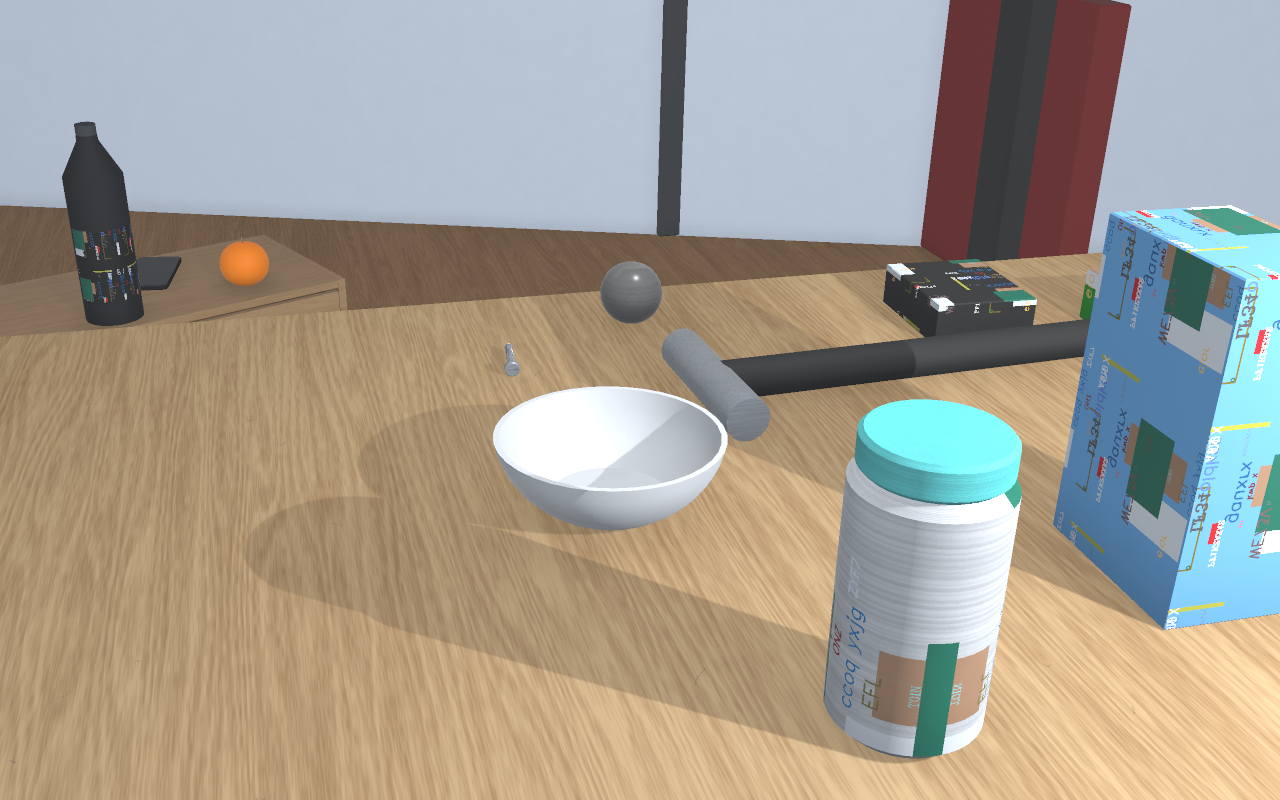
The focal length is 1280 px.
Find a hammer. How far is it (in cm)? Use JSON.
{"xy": [853, 366], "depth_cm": 78.3}
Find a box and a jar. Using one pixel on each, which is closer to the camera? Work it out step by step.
Box: at (1181, 417), depth ≈ 54.2 cm
Jar: at (921, 576), depth ≈ 44.6 cm
Comparison: 44.6 < 54.2
Closer to the camera: jar
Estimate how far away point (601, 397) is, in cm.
69.3
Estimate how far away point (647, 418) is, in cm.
69.0
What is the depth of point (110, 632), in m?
0.548
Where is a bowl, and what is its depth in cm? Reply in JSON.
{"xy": [610, 454], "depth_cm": 68.9}
